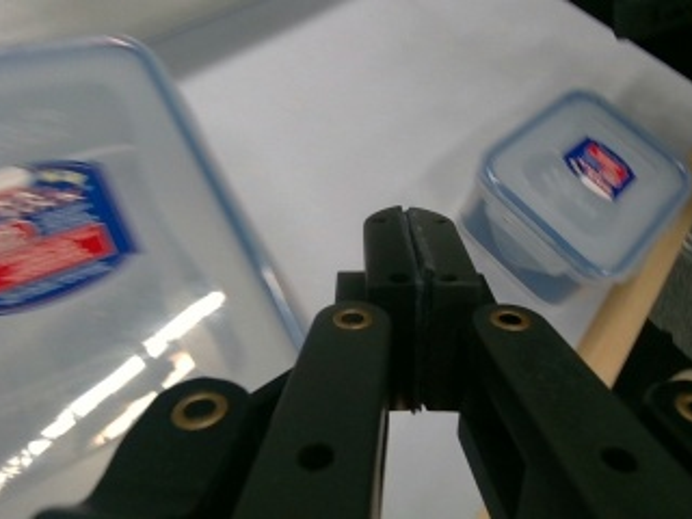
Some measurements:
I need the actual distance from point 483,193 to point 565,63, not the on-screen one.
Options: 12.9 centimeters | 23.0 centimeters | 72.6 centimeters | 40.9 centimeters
23.0 centimeters

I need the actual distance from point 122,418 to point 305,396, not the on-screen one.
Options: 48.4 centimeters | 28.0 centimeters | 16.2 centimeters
16.2 centimeters

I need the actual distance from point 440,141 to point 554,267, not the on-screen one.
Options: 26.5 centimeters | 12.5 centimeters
12.5 centimeters

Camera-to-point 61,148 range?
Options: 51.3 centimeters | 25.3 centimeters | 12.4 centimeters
25.3 centimeters

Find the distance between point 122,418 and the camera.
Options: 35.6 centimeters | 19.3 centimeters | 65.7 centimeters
19.3 centimeters

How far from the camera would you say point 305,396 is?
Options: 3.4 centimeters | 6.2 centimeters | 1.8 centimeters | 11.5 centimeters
6.2 centimeters

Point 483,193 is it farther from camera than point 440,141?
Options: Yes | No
No

